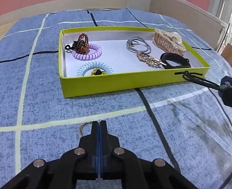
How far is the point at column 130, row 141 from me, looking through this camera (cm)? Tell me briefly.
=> Roughly 13.3 centimetres from the viewpoint.
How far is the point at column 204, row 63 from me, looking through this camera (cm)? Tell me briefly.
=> Roughly 22.9 centimetres from the viewpoint.
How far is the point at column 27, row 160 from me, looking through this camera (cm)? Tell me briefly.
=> Roughly 9.8 centimetres from the viewpoint.
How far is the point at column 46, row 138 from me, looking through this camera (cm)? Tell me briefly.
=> Roughly 11.9 centimetres from the viewpoint.
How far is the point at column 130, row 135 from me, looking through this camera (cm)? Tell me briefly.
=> Roughly 13.8 centimetres from the viewpoint.
